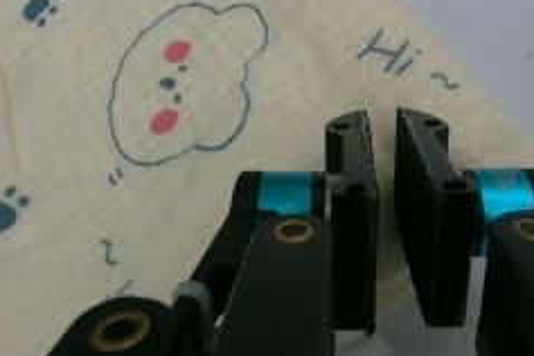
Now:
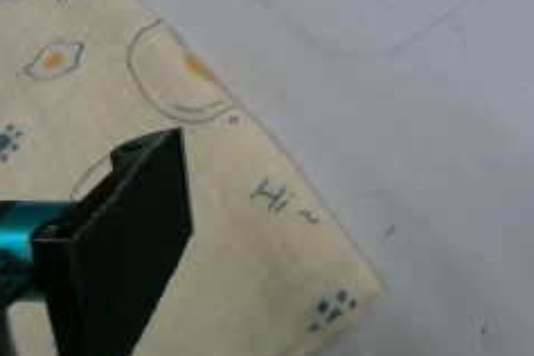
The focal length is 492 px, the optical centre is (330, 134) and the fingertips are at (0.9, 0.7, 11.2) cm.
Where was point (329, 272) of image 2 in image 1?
[483, 156]
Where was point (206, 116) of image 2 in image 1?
out of view
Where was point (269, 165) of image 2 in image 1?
[382, 13]
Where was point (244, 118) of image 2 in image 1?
out of view
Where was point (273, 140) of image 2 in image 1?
out of view
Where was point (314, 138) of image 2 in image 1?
out of view
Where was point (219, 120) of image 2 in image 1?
out of view
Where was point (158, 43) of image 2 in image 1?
out of view
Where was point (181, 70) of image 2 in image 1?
out of view
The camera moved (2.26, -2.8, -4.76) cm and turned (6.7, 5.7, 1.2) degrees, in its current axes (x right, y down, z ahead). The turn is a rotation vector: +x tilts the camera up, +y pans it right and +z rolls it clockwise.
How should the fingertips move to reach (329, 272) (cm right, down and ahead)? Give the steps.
Match in image 1: (483, 156)
Lens distortion: small
With the camera's turn undone = (483, 156) rotated by (-6.7, -5.7, -1.2) degrees = (433, 210)
Shift in x = 433 − 329 = 104 px
Pixels from centre = 433 − 330 = 103 px
Depth = (focal length × move right − pixels from centre × move ahead) ÷ shift = (492 × 2.26 − 103 × (-4.76)) ÷ 104 = (1111.92 − (-490.28)) ÷ 104 = 1602.2 ÷ 104 = 15.4 cm
Right of the camera = (x − centre x) × depth ÷ focal length = (329 − 330) × 15.4 ÷ 492 = 0.0 cm
Down from the camera = (y − centre y) × depth ÷ focal length = (272 − 134) × 15.4 ÷ 492 = 4.3 cm
From the fingertips = (right, down, depth) − fingertips = (0.0, 4.3, 15.4) − (0.9, 0.7, 11.2) = (-0.9, 3.6, 4.2) cm
Between the fingers? no
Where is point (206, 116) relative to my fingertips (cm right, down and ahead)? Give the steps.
Match in image 1: out of view, so can't triangulate
Depth ≈ 19.2 cm
Right of the camera = (x − centre x) × depth ÷ focal length = (206 − 330) × 19.2 ÷ 492 = -4.8 cm
Down from the camera = (y − centre y) × depth ÷ focal length = (116 − 134) × 19.2 ÷ 492 = -0.7 cm
From the fingertips = (right, down, depth) − fingertips = (-4.8, -0.7, 19.2) − (0.9, 0.7, 11.2) = (-5.7, -1.4, 8.0) cm
Between the fingers? no
